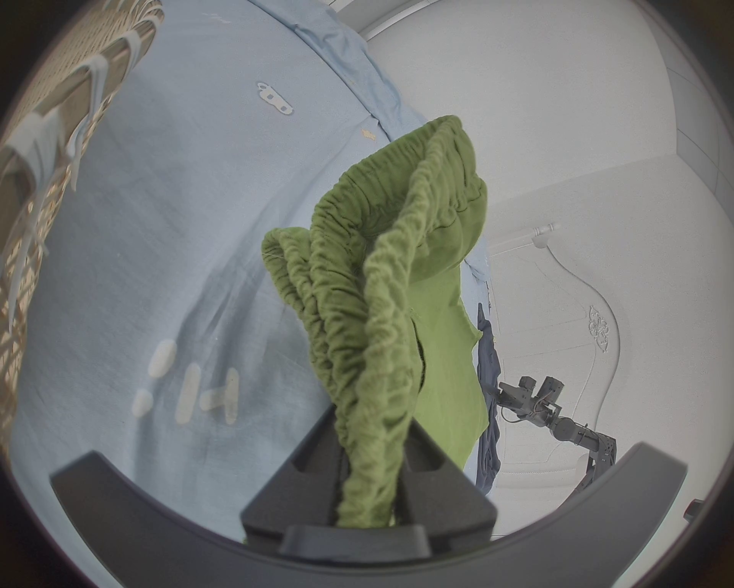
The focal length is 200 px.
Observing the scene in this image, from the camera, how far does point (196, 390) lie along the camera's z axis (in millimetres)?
66

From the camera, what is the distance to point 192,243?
77 millimetres

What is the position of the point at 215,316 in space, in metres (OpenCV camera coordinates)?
(-0.074, 0.011, 0.082)

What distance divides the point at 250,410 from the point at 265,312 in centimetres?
5.3

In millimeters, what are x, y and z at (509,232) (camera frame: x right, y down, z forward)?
(1052, -457, 1232)

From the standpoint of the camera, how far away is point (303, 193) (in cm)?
14.7

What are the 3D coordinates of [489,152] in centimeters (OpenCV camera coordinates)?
(90.4, -103.8, 112.0)

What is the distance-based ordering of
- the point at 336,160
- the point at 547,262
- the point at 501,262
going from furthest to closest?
the point at 501,262, the point at 547,262, the point at 336,160

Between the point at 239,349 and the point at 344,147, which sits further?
the point at 344,147

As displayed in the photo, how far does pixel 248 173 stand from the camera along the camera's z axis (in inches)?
4.27

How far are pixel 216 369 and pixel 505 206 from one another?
1944 mm

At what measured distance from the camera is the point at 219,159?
3.64 inches

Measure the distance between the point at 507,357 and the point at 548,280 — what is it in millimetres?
491

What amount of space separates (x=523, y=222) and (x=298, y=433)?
173.4 cm

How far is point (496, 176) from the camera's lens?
1.25 meters

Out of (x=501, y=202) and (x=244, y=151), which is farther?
(x=501, y=202)

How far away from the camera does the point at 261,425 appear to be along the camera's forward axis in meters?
0.09

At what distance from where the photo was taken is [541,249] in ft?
3.10

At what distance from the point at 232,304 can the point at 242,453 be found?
7.8cm

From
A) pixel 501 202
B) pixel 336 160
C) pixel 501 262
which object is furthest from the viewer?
pixel 501 202

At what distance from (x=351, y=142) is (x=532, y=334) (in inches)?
43.58

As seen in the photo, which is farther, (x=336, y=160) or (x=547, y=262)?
(x=547, y=262)

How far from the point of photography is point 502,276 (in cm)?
105.8
